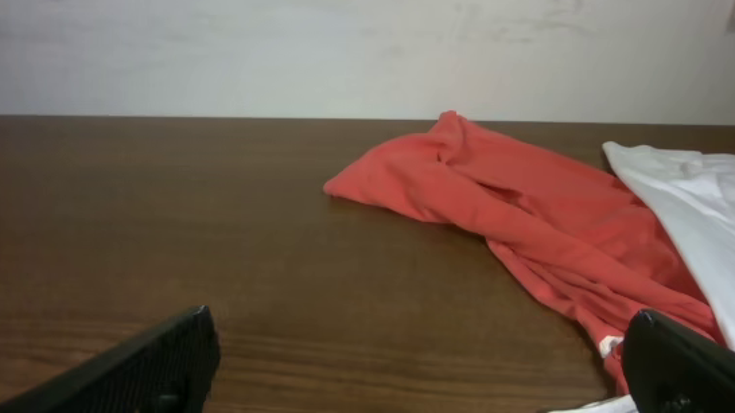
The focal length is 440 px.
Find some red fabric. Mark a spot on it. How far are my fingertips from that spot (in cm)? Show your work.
Where the fingertips would meet: pixel (419, 329), depth: about 9.5 cm
Red fabric: pixel (572, 232), depth: about 38.4 cm
Forward = object depth - fingertip depth = 38.4 - 9.5 = 28.9 cm
Right of the fingertips: about 13.5 cm
Down from the fingertips: about 2.0 cm
Straight-line distance = sqrt(forward^2 + right^2 + down^2) = sqrt(28.9^2 + 13.5^2 + 2.0^2) = 32.0 cm
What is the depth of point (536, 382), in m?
0.268
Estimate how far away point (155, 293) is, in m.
0.341
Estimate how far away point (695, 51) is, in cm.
56.2
